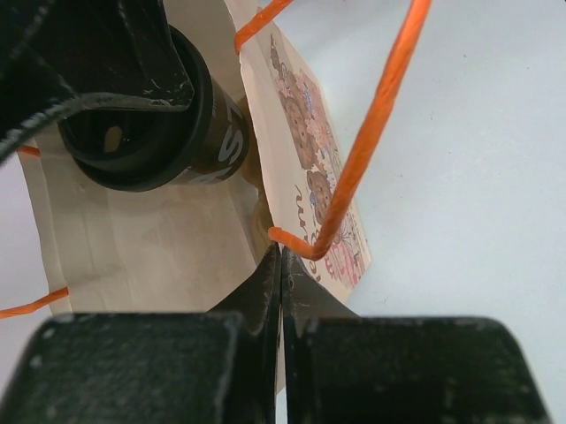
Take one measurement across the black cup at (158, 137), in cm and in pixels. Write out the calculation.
Physical size ≈ 7.8 cm
Edge pixels: (102, 185), (219, 86)
Size in pixels = √((219 - 102)² + (185 - 86)²) = 153 px
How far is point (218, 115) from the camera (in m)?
0.177
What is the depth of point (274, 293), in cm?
9.5
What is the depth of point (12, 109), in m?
0.072
